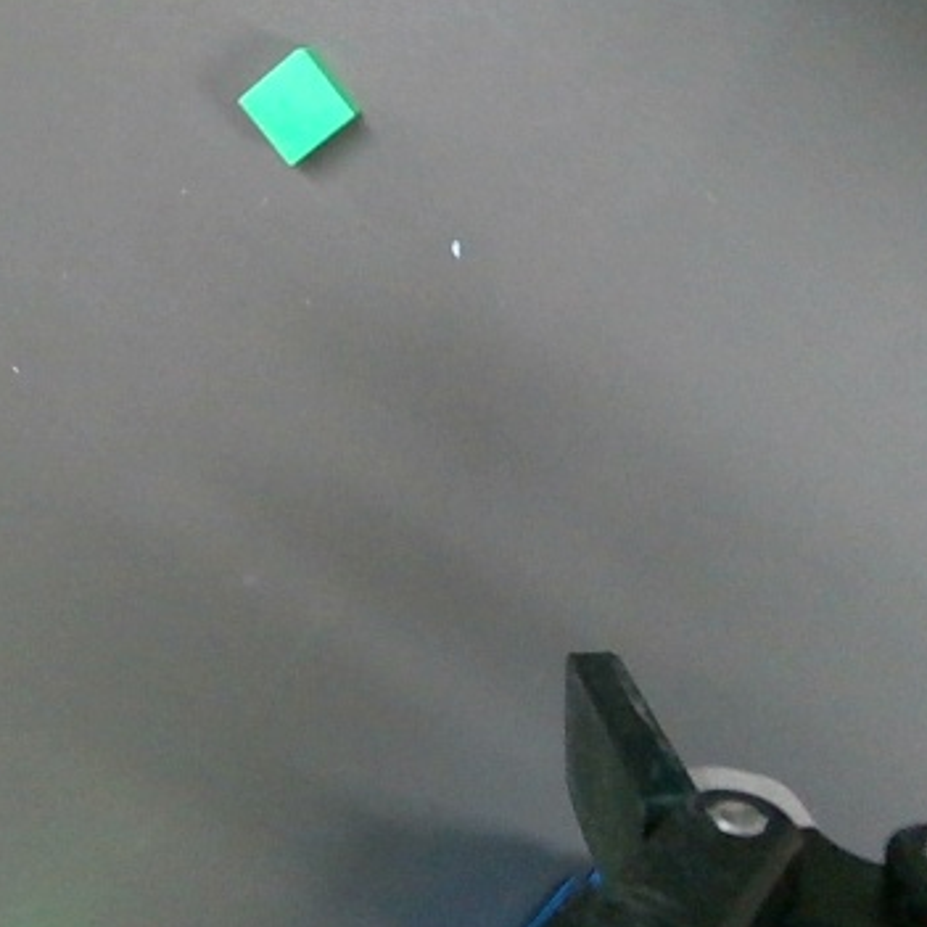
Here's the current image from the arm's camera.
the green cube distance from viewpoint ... 434 millimeters
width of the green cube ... 37 millimeters
